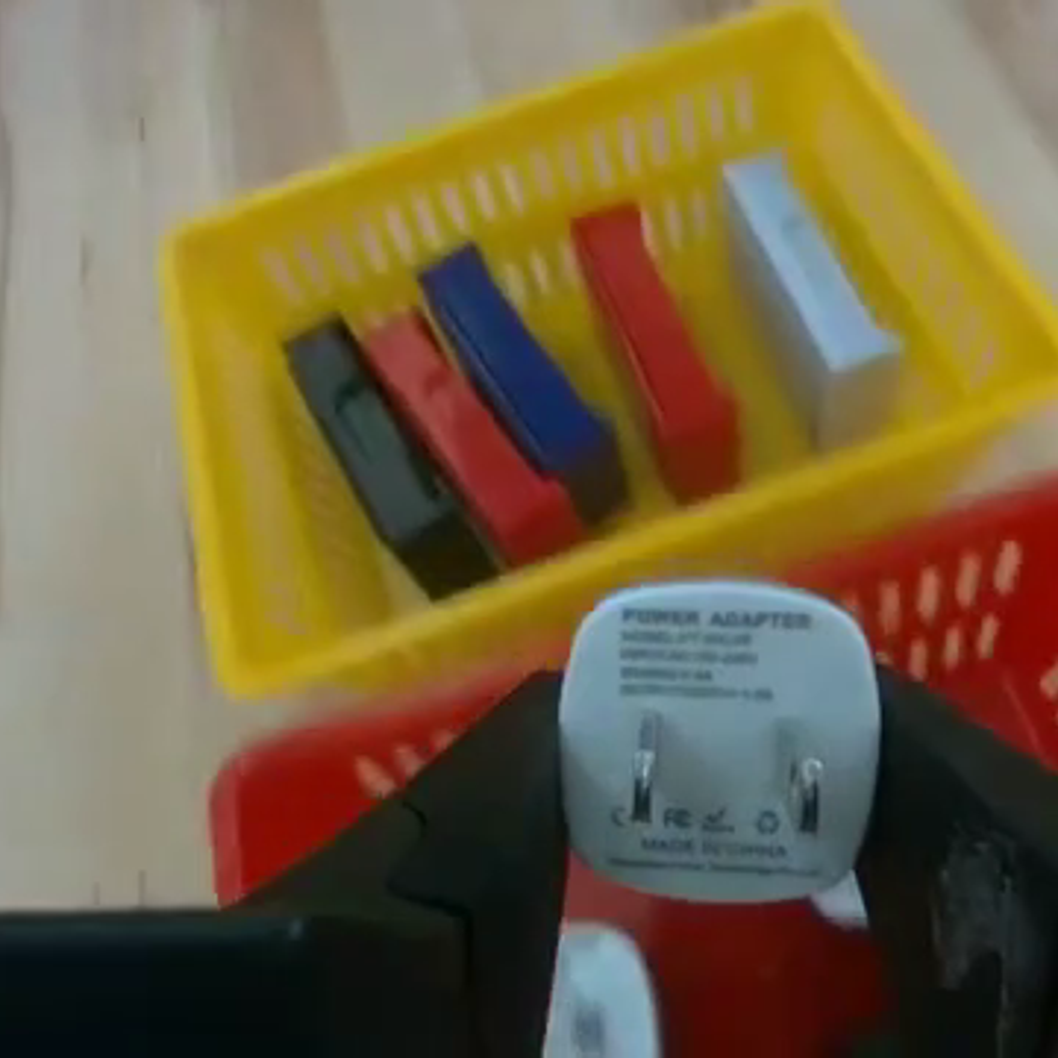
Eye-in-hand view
Looking at the image, the white power adapter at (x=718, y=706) is positioned relative to the yellow basket at (x=765, y=83) in this vertical direction: down.
Along the camera's depth axis, the yellow basket at (x=765, y=83) relative to the white power adapter is farther.
the way the white power adapter has to move sideways to be horizontally centred in the shot: left.
